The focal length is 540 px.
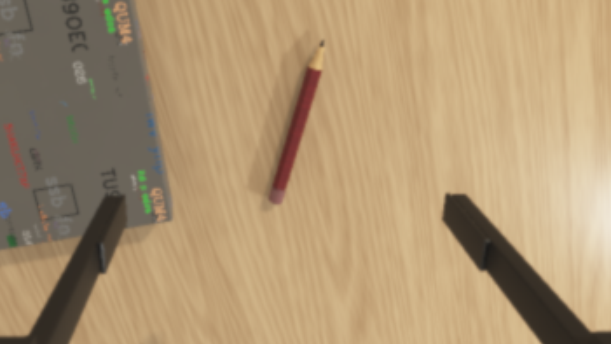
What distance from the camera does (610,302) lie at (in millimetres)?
388

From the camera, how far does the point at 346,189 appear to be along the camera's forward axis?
30.9 centimetres

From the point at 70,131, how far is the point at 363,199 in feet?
0.54

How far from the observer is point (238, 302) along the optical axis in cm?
32.3

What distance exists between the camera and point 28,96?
0.743 feet

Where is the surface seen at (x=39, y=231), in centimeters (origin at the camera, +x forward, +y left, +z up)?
(25.3, 13.0, -2.9)

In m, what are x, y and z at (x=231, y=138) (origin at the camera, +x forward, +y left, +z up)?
(0.281, 0.040, 0.018)

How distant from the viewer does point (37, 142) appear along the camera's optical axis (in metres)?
0.23

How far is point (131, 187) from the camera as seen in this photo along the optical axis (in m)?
0.26

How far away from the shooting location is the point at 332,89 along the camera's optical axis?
284 millimetres

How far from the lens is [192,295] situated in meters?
0.31
